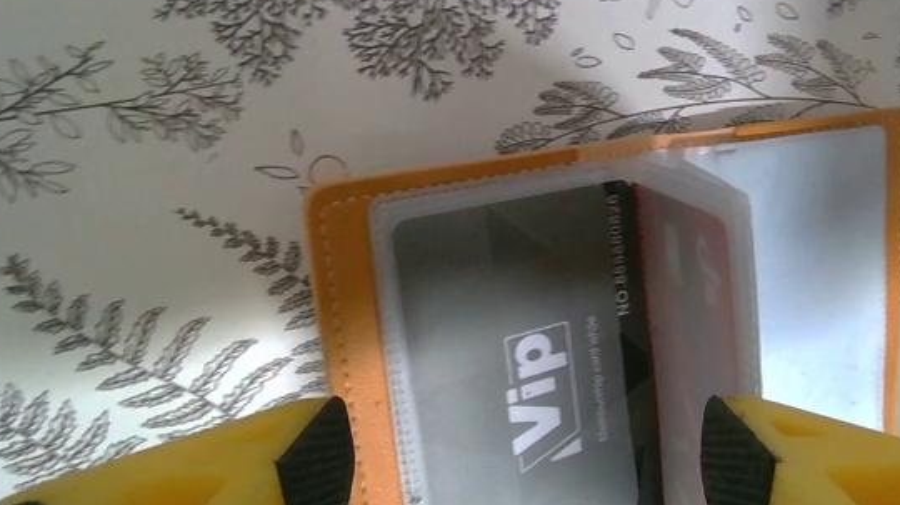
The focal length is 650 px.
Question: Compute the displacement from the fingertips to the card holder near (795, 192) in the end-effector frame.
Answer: Right 6.7 centimeters / up 0.2 centimeters / forward 7.3 centimeters

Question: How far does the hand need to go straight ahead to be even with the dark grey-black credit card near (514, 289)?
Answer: 4.3 centimeters

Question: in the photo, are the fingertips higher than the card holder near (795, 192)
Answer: No

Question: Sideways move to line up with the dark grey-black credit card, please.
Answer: Left 0.2 centimeters

